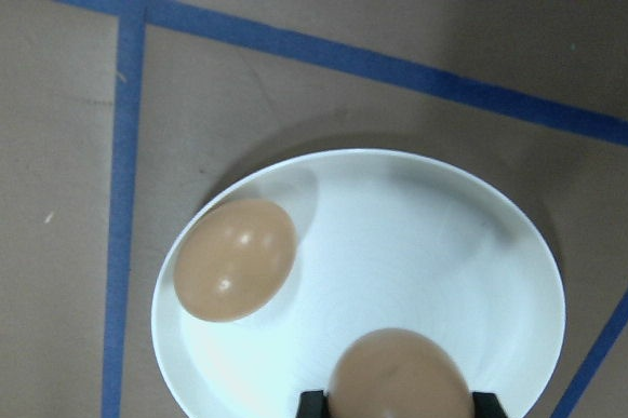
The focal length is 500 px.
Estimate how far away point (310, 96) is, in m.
0.196
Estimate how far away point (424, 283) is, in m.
0.229
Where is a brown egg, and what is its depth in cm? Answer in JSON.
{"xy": [400, 400], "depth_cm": 11.7}
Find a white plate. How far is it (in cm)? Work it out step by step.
Location: (412, 245)
Opposite edges: (152, 319), (557, 271)
Apparent size = √((557 - 152)² + (319 - 271)²) = 408 px
Physical size ≈ 17.9 cm
Depth = focal length · physical size / apparent size = 500 · 17.9 / 408 = 21.9 cm
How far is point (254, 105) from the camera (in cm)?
19.8
